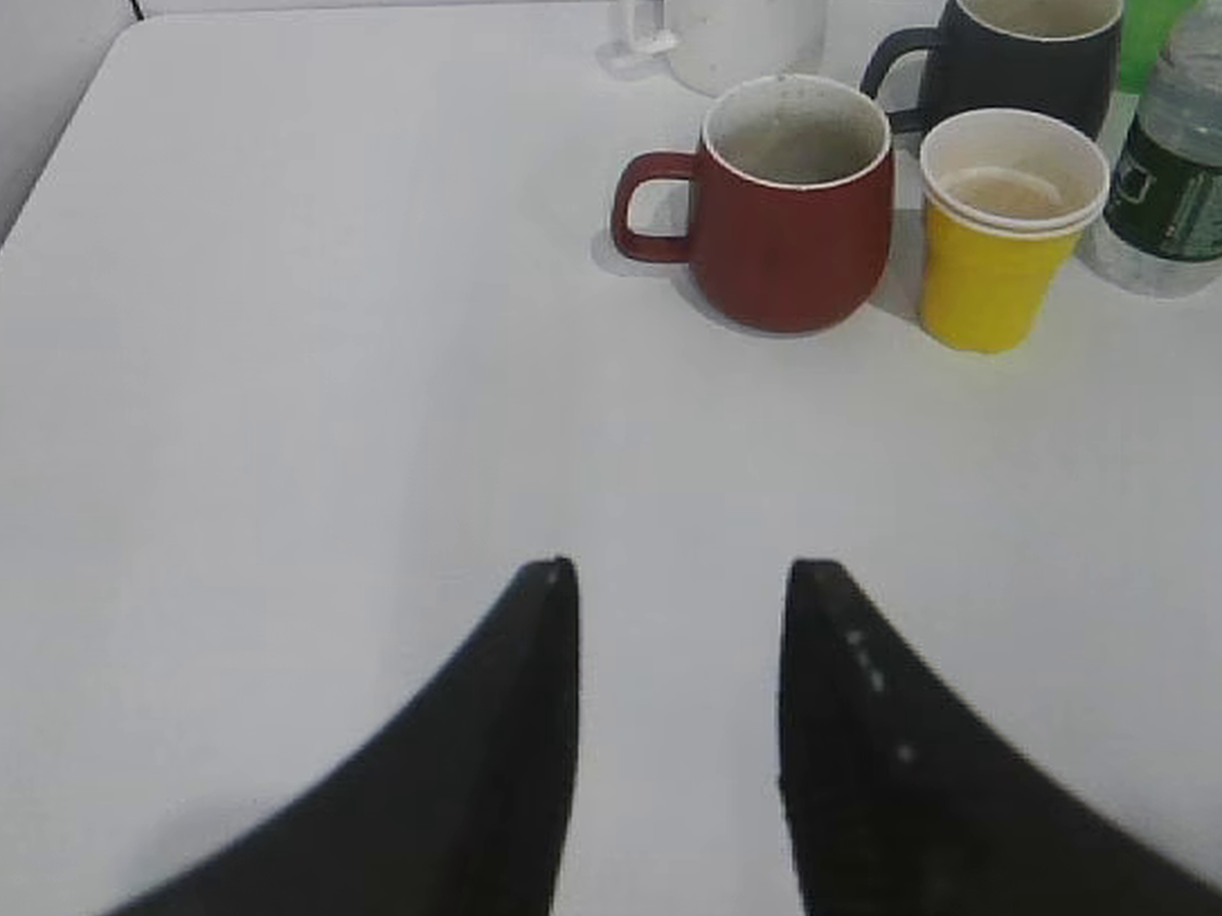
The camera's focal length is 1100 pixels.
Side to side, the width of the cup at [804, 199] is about 9.3 cm.
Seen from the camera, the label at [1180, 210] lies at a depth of 45.9 cm.
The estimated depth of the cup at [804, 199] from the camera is 42.6 cm.
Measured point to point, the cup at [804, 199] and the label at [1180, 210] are 16.2 cm apart.
